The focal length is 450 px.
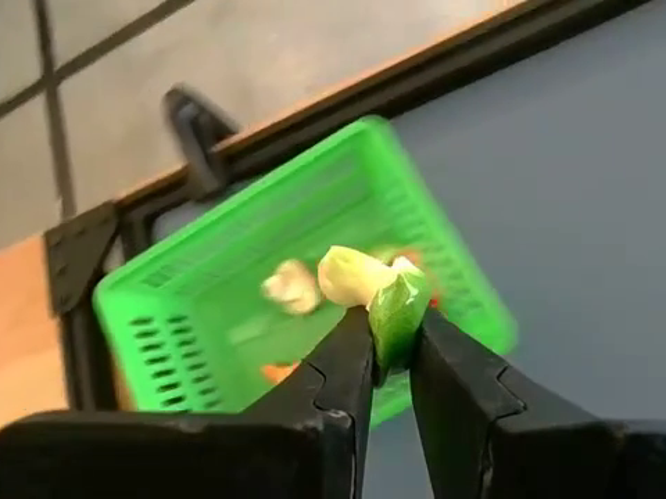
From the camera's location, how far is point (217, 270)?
0.798 ft

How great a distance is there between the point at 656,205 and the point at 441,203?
108 millimetres

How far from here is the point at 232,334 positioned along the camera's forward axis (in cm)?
25.8

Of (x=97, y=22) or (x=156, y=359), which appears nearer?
(x=156, y=359)

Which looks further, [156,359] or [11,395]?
[11,395]

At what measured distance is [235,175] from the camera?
271 millimetres

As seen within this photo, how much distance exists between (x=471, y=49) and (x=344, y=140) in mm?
111

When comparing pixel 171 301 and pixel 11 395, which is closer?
pixel 171 301

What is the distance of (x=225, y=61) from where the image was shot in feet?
3.806

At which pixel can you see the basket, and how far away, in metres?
(240,300), 0.257 metres

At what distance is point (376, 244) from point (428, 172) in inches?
2.38

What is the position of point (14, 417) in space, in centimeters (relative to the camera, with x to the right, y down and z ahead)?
(-21.8, 11.6, 30.8)

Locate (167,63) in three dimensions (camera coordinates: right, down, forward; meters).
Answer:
(-0.452, -0.509, 1.233)

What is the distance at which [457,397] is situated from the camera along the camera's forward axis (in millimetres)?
67

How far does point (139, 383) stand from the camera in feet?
0.677

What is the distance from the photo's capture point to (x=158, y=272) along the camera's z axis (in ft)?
0.719

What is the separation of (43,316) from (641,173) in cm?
38.2

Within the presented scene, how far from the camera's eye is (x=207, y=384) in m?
0.238
